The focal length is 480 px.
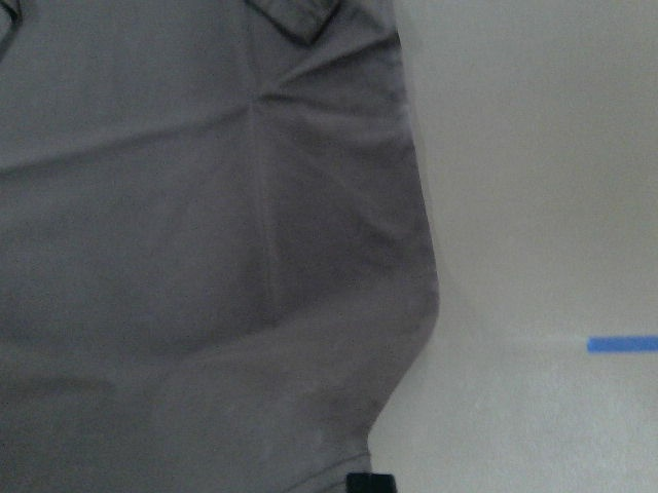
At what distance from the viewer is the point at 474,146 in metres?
0.305

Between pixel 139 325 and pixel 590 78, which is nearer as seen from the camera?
pixel 590 78

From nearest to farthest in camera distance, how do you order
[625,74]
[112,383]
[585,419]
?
[625,74] → [585,419] → [112,383]

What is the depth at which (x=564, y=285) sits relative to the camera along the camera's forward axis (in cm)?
30.0

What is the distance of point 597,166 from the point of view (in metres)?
0.290

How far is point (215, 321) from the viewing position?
35.3cm

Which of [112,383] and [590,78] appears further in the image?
[112,383]

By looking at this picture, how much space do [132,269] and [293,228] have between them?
0.133m

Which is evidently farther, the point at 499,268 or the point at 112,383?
the point at 112,383

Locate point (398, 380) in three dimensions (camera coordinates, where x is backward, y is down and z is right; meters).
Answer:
(-0.328, 0.094, 0.047)

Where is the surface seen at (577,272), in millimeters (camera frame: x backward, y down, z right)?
(-297, 17, 155)

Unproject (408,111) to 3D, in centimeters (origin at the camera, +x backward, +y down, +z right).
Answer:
(-31.2, -8.8, 5.1)

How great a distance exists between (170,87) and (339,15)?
133 mm

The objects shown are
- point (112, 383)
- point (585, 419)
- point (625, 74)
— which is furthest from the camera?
point (112, 383)

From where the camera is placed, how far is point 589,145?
0.950ft

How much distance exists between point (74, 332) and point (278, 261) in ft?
0.577

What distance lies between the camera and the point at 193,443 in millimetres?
339

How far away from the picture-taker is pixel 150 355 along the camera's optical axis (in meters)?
0.360

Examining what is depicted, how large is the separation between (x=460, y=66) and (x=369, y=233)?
0.122m

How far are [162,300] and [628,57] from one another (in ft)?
1.148

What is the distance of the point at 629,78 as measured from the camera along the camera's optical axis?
0.281 metres

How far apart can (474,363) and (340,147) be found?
0.171 m

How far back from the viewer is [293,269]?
338 millimetres
